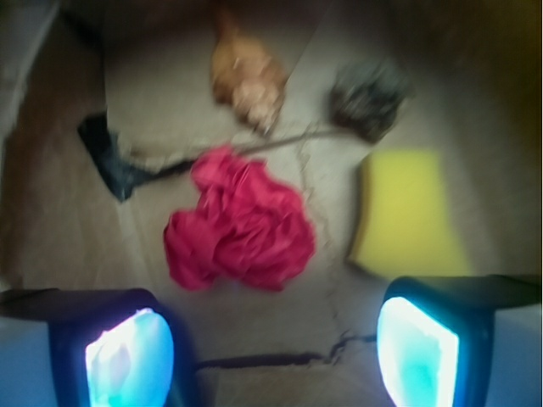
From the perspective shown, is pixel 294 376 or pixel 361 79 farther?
pixel 294 376

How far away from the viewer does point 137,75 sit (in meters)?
0.149

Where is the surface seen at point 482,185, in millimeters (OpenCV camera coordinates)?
(106, -11, 125)

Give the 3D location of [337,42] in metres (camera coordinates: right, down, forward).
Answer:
(0.040, -0.083, 0.137)

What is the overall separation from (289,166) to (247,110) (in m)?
0.034

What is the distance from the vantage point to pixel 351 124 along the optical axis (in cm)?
12.5

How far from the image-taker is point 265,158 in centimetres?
13.9

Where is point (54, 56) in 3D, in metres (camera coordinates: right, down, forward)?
(-0.097, -0.072, 0.123)

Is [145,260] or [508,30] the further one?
[145,260]

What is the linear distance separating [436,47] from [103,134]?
6.81 inches

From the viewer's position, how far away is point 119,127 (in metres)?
0.146

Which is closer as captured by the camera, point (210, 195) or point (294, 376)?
point (210, 195)

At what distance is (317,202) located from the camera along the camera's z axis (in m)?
0.137

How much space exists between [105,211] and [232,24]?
118 mm

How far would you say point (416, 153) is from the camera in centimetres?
10.5

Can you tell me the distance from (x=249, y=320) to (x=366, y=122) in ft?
0.357

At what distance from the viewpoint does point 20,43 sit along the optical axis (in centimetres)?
8.9

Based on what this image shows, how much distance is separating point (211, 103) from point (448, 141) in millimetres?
118

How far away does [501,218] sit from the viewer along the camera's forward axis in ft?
0.400

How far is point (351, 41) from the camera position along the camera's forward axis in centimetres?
13.6
